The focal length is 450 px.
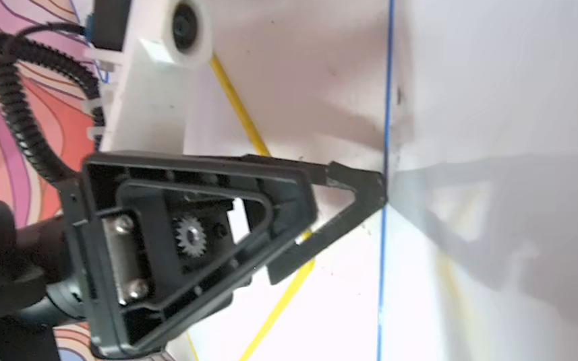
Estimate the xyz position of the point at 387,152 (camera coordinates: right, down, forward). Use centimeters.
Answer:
(5.1, -1.2, 23.4)

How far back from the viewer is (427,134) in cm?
21.1

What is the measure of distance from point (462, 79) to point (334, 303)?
0.158 m

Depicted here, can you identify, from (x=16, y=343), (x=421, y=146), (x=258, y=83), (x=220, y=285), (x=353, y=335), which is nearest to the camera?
(x=220, y=285)

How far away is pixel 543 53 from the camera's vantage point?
163 mm

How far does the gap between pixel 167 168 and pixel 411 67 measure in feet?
0.398

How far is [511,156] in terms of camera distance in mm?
178

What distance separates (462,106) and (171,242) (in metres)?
0.130

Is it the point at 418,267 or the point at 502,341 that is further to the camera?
the point at 418,267

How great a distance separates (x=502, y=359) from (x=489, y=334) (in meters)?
0.011

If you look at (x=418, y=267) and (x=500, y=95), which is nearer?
(x=500, y=95)

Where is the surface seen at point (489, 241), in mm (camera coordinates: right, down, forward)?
(86, 25, 191)

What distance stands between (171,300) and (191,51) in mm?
114

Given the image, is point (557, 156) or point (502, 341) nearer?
point (557, 156)

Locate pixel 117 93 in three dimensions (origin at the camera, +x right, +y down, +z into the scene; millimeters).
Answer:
(-75, -35, 206)

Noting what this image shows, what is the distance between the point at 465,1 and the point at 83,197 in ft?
0.533

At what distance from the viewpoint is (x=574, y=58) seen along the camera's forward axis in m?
0.155

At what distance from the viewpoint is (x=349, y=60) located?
24.8 centimetres

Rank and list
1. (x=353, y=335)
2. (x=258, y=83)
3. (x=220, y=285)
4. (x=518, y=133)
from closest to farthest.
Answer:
(x=220, y=285), (x=518, y=133), (x=353, y=335), (x=258, y=83)

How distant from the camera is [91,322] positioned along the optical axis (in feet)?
0.544

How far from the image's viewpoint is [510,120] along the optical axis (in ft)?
0.580

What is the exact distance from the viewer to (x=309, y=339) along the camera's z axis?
1.064 ft

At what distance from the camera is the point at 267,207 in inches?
5.76
